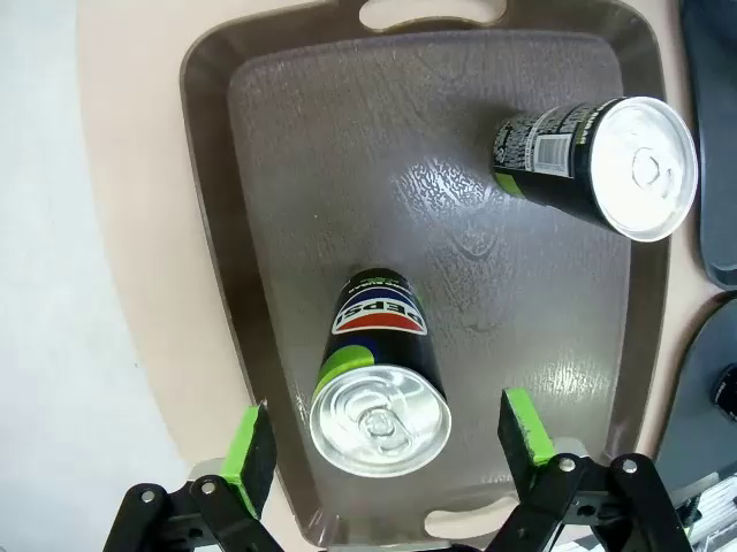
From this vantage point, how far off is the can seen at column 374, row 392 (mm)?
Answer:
143 mm
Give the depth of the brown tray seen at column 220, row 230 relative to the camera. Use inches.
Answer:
8.8 in
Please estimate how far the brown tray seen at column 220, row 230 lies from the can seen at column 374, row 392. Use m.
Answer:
0.139 m
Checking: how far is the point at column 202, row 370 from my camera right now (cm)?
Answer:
27.2 cm
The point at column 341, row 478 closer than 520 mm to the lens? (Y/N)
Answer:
Y
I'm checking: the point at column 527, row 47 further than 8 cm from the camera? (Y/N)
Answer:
Y
